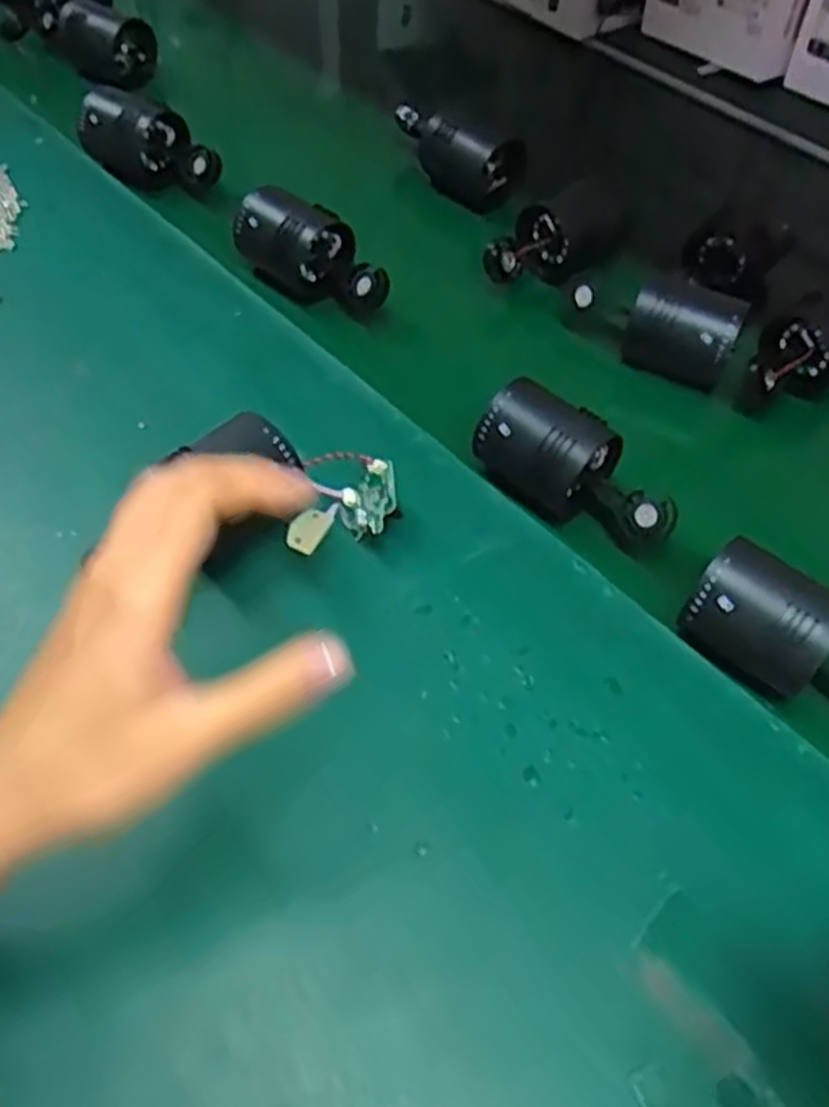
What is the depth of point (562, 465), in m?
0.46
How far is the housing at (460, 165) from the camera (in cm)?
70.9
